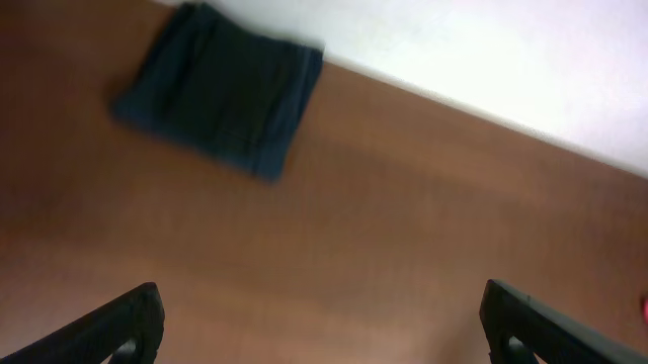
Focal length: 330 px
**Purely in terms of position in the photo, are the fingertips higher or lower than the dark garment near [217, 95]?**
Lower

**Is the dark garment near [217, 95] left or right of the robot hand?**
Left

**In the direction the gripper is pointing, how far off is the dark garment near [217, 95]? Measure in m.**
0.417 m

